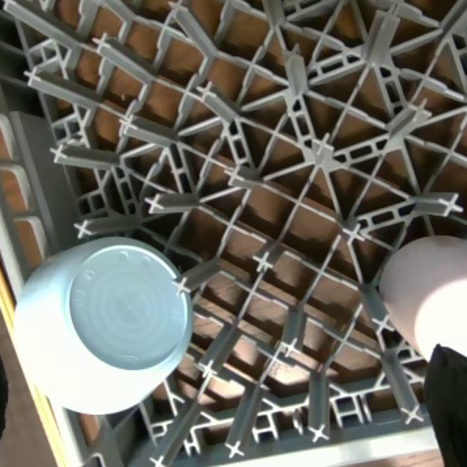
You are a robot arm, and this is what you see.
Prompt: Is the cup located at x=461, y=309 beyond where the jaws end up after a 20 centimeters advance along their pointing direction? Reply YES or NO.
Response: NO

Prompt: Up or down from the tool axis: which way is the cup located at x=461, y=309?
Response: Down

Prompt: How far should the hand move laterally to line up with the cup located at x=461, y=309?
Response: Right by 11.9 centimeters

